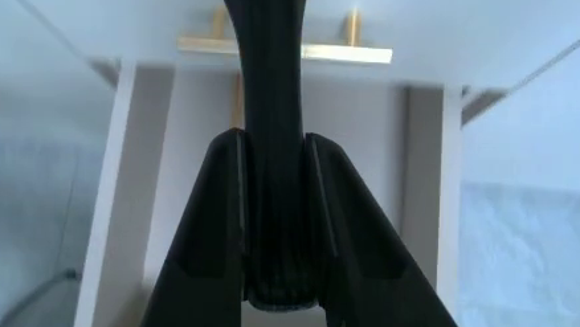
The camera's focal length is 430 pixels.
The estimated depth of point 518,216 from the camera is 88 cm.
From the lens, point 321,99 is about 55 cm away.
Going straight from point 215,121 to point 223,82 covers 5 cm.
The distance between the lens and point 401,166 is 54 cm.
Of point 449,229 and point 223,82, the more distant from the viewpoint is point 223,82.
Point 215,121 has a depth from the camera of 54 cm.
